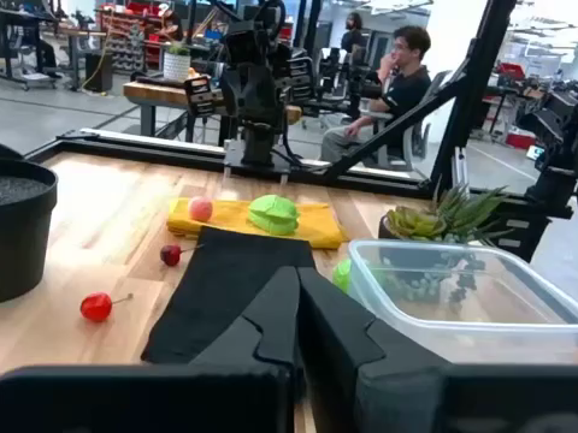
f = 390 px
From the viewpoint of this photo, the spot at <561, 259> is 280 centimeters away.
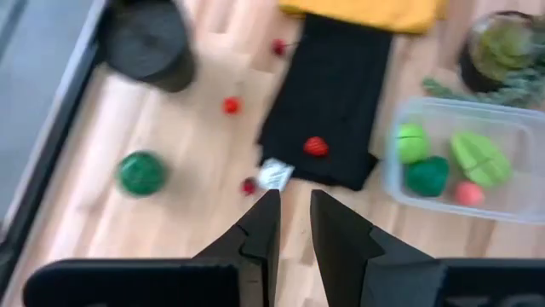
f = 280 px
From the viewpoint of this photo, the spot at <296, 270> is 37 centimeters away.
